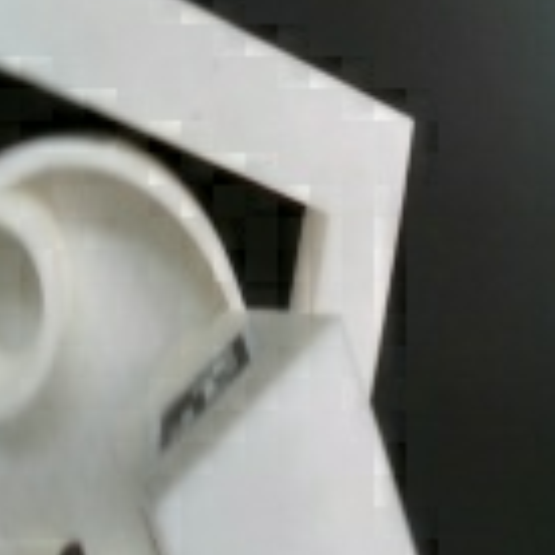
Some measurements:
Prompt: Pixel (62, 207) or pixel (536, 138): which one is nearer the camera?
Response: pixel (62, 207)

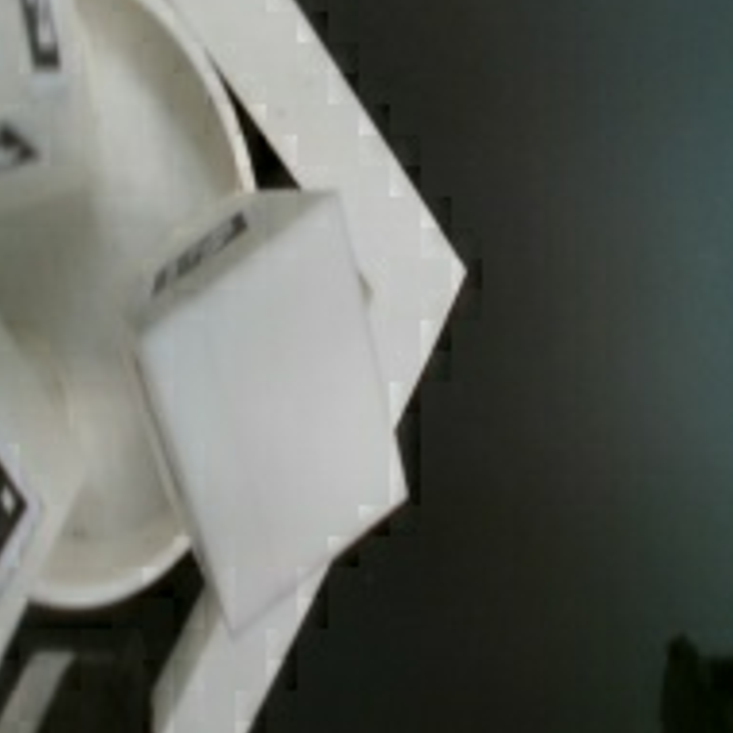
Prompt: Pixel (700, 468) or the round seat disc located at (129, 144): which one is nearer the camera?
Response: round seat disc located at (129, 144)

